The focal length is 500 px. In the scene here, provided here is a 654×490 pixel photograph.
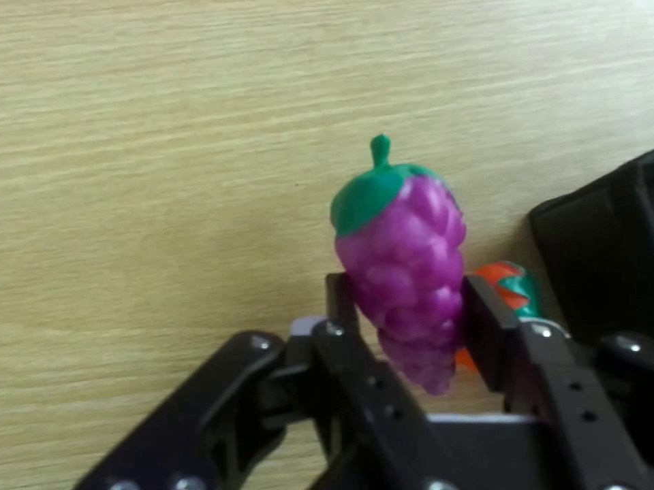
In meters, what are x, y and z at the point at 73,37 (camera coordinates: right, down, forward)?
(-0.110, -0.090, 0.216)

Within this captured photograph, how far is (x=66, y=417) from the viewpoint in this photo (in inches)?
7.67

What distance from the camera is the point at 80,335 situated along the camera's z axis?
20.0 centimetres

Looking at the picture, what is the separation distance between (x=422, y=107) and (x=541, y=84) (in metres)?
0.06

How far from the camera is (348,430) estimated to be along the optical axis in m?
0.09

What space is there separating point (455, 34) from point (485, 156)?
58 millimetres

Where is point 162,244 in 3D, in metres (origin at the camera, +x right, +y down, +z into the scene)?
(-0.069, 0.000, 0.207)

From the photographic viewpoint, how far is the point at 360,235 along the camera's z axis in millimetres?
155

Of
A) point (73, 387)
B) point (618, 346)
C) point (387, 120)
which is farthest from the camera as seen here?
point (387, 120)

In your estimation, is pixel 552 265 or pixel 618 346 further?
pixel 552 265

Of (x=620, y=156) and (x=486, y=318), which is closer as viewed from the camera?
(x=486, y=318)

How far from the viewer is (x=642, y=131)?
22.8 cm

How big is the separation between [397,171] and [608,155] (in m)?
0.13

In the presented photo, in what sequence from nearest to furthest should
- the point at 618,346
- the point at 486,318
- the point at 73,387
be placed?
1. the point at 618,346
2. the point at 486,318
3. the point at 73,387

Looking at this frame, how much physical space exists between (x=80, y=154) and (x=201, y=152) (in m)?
0.05

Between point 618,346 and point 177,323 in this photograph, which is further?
point 177,323

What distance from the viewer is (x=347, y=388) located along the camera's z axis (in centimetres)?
9.5

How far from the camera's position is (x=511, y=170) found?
8.74 inches

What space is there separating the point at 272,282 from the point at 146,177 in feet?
0.23

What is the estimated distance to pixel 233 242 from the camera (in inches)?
8.25

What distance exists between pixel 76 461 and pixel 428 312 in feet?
0.49

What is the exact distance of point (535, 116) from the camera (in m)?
0.23

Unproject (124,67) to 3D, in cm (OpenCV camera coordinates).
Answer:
(-8.8, -7.7, 21.6)
